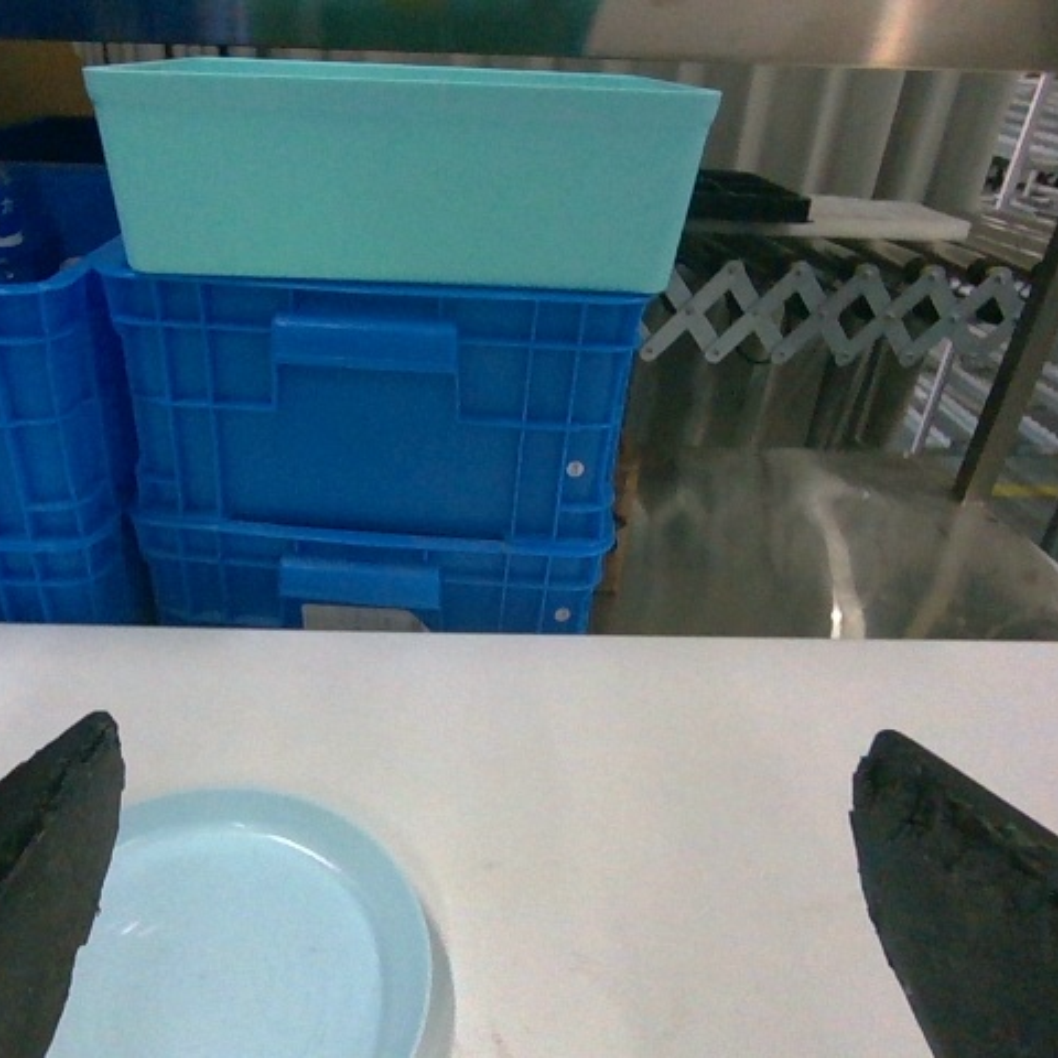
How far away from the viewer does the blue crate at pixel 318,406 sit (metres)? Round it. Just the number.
0.52
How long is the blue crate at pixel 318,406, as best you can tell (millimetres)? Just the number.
292
